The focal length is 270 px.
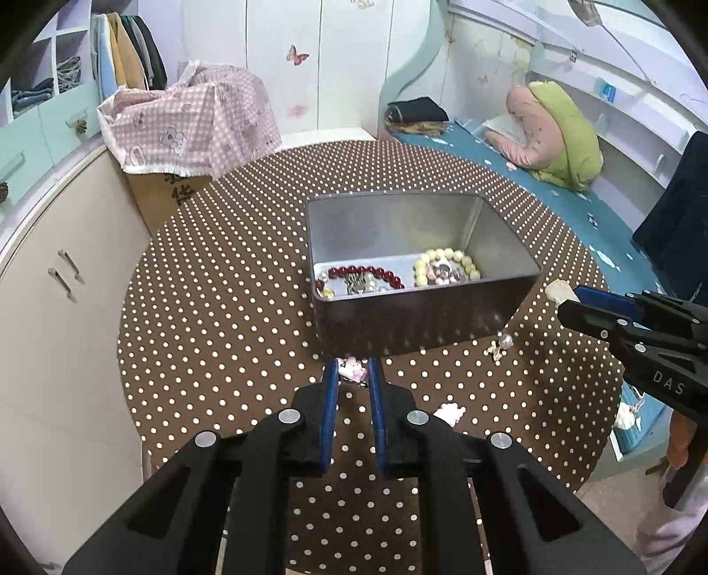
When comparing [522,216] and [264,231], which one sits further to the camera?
[522,216]

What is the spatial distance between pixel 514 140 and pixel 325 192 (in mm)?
1478

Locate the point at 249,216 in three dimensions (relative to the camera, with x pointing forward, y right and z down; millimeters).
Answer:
(289, -122, -92)

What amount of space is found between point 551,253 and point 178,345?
40.2 centimetres

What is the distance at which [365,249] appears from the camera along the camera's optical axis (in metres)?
0.23

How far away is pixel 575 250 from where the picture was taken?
28.0cm

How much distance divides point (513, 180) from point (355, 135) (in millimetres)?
898

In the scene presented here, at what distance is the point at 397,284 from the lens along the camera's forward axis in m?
0.22

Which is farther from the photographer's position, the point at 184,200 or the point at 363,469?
the point at 184,200

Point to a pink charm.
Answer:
[449,414]

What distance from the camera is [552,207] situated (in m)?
0.95

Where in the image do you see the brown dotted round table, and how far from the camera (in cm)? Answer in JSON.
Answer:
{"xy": [221, 283], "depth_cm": 22.5}

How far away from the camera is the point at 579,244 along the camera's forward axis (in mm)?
289

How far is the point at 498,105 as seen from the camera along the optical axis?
4.745ft

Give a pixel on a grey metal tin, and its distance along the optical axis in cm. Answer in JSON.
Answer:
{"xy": [425, 305], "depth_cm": 14.6}

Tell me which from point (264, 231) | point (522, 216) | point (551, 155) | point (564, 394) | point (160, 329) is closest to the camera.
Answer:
point (564, 394)

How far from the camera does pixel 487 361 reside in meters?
0.18

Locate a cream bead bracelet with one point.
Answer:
(447, 266)

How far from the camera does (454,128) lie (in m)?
1.49

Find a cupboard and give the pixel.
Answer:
(58, 310)

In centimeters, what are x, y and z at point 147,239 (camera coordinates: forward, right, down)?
(91.0, -89.2, -24.4)

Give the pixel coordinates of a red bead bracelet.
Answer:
(367,272)

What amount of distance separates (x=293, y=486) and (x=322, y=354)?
9.2 centimetres
